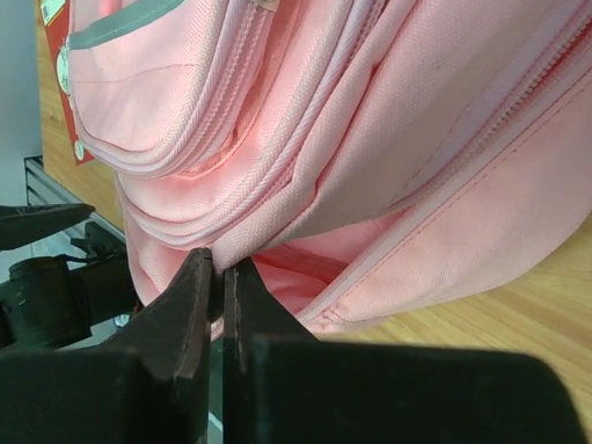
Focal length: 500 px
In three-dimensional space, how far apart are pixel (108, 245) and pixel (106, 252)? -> 0.9 cm.
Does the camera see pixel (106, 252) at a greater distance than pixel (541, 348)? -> Yep.
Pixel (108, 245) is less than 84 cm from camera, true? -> Yep.
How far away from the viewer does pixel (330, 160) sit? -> 11.4 cm.
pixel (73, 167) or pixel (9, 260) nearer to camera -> Pixel (73, 167).
